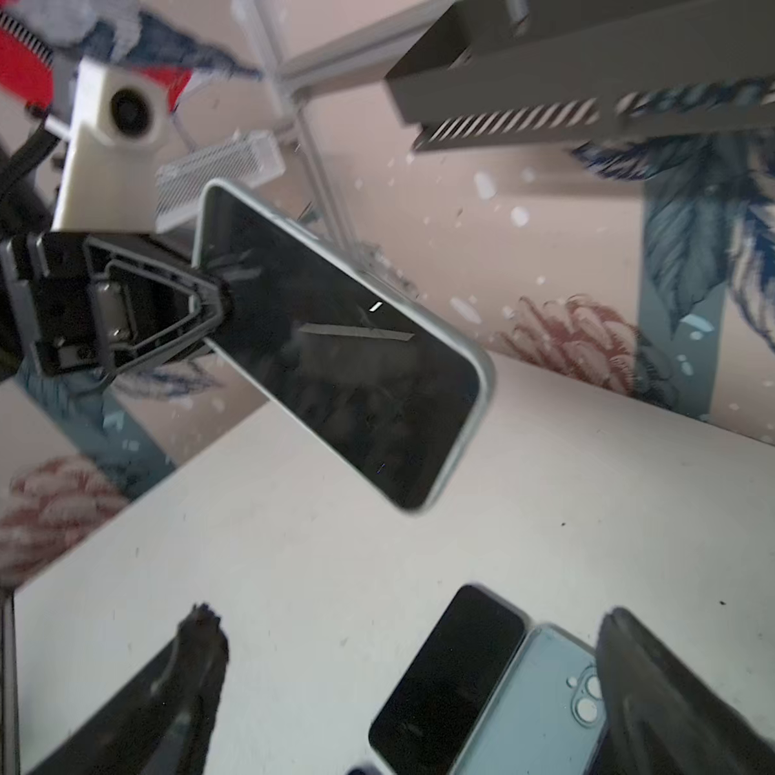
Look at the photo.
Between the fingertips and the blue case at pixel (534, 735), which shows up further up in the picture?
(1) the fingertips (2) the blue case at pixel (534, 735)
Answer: 1
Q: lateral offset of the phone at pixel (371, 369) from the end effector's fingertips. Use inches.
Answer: 0.6 in to the left
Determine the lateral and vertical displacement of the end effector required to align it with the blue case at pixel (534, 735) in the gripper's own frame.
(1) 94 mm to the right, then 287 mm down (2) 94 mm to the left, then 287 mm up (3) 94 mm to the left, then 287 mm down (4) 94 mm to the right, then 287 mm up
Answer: 1
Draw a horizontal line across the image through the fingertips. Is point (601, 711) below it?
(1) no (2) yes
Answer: 2
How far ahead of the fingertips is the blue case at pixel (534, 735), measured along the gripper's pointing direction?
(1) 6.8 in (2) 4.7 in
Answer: 2
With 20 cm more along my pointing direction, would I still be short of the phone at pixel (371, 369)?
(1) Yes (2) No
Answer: 2
